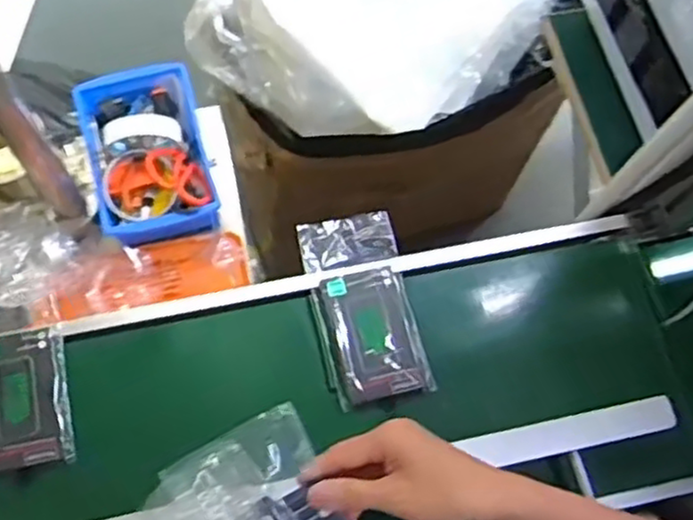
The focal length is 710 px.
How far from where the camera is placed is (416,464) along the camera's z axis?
465 mm

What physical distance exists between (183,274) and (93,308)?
10.7cm

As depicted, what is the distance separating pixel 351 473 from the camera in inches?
18.90

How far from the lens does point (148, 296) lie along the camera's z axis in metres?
0.792

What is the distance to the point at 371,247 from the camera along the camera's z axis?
29.42 inches

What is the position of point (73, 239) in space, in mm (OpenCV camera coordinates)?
(-317, -24, 811)

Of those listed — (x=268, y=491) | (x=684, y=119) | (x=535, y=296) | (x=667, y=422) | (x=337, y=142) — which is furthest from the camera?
(x=337, y=142)

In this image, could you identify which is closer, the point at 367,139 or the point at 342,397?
the point at 342,397

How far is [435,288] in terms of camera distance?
1.083 meters

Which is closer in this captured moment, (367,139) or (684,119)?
(684,119)

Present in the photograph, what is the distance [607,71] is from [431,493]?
0.691 metres

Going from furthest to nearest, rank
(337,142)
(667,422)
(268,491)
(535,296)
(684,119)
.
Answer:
(337,142) > (535,296) > (684,119) > (667,422) > (268,491)

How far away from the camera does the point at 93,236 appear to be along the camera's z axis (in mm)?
815

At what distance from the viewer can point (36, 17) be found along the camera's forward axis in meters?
2.008

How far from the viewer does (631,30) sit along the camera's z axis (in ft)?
2.831

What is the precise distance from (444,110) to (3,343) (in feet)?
2.370

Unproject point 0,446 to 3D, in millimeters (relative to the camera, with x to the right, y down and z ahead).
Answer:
(-329, 177, 648)

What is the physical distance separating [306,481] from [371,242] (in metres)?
0.320

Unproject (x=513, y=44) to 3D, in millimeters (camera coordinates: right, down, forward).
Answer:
(262, -337, 1158)

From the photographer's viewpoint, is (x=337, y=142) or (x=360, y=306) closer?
(x=360, y=306)

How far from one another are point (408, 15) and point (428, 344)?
0.537 meters

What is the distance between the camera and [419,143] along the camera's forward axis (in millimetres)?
1071

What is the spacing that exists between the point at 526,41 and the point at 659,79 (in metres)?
0.325
